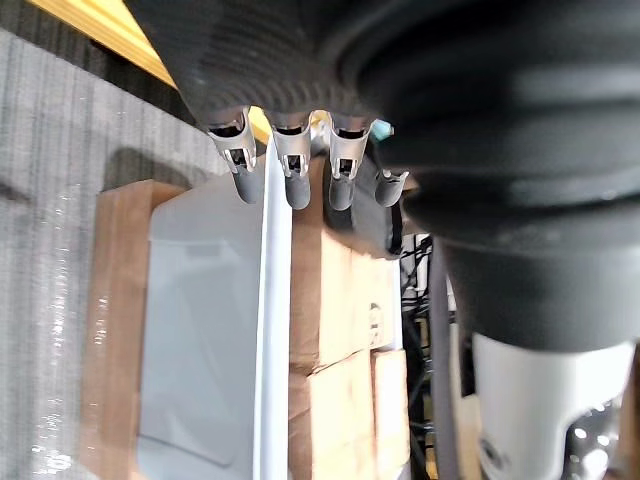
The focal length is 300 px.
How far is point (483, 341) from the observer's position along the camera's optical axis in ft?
0.218

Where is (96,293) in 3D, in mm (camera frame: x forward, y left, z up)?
(574, 439, -83)

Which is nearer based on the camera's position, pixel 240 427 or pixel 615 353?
pixel 615 353

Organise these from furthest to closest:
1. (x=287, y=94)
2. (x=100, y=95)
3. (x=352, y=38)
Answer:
(x=100, y=95), (x=287, y=94), (x=352, y=38)

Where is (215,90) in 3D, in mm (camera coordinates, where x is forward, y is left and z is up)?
(83, 31, 43)

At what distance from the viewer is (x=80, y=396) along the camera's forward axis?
0.563 meters

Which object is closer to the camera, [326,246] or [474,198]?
[474,198]

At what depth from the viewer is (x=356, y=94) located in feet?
0.228

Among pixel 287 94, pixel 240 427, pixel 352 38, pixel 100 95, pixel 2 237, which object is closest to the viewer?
pixel 352 38

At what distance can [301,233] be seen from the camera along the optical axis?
39.1 centimetres

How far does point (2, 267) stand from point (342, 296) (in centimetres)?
54.5

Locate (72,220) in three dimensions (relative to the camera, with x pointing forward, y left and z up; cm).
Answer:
(56.1, 47.4, 5.4)

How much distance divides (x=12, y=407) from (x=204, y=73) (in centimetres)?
69.7

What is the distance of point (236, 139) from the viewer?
126mm

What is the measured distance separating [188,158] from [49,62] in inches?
11.69

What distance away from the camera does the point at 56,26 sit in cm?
53.5

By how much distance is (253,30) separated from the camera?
60 mm

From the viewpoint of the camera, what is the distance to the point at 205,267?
16.47 inches

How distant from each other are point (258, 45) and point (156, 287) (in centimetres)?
50.8

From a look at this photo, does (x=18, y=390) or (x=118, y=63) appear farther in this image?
(x=118, y=63)

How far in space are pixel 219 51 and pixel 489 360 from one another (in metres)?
0.091

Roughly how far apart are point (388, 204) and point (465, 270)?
0.344 feet

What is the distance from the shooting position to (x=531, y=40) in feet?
0.130
